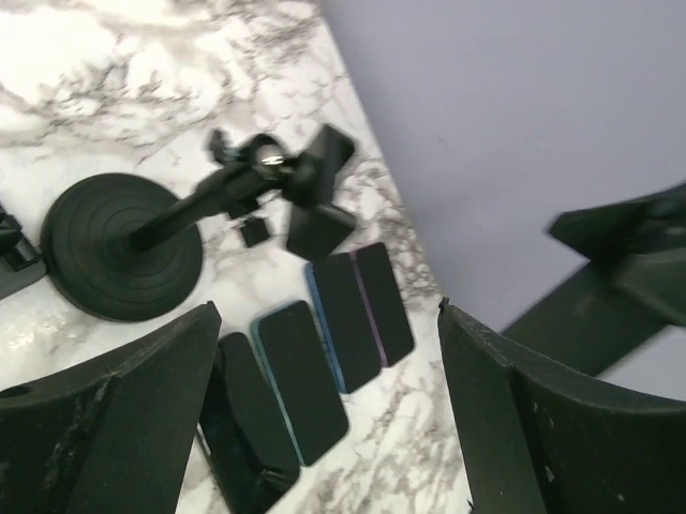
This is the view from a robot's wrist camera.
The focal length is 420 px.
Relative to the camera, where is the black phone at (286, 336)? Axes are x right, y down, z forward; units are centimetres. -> [-5.6, 7.0, 39.5]
